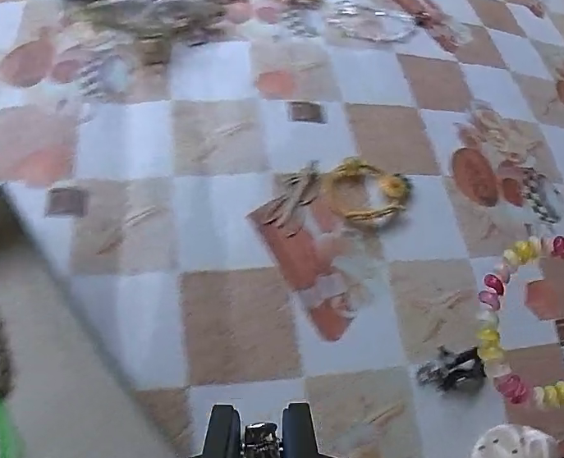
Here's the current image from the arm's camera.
Operator: Is the point at (147, 295) less than 20 centimetres out from the lens?
Robot: No
Operator: Not the pixel distance, the real one: how far is the point at (177, 6) from the point at (274, 187)?
Robot: Looks like 17.4 centimetres.
Operator: Which one's further back, the point at (377, 80) or the point at (274, 187)?
Robot: Farther: the point at (377, 80)
Operator: Report the depth value at the point at (95, 55).
Robot: It's about 35.5 centimetres away.
